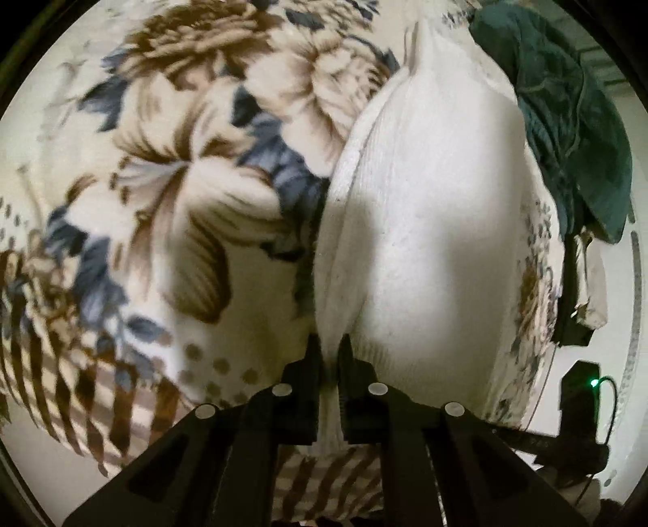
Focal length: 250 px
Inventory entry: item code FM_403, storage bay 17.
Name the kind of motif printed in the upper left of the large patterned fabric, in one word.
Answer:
Floral
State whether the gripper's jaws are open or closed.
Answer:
Nearly closed, pinching white fabric
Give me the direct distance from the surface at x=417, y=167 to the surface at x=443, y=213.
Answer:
4.2 cm
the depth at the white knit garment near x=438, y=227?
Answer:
17.6 cm
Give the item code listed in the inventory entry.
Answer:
The item code listed is FM_403.
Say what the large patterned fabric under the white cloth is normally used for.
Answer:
It looks like bedding, which is normally used to cover a bed or keep a person warm.
